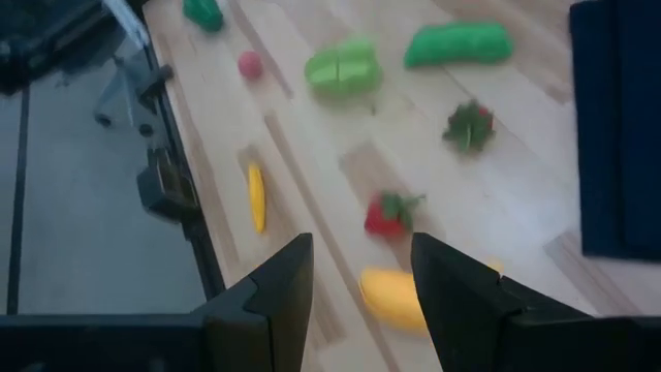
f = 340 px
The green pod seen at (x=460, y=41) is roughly 33 mm across.
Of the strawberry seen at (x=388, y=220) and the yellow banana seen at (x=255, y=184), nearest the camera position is the strawberry.
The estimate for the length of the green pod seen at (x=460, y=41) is 86 mm.
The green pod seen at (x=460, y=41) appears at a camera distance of 297 mm.
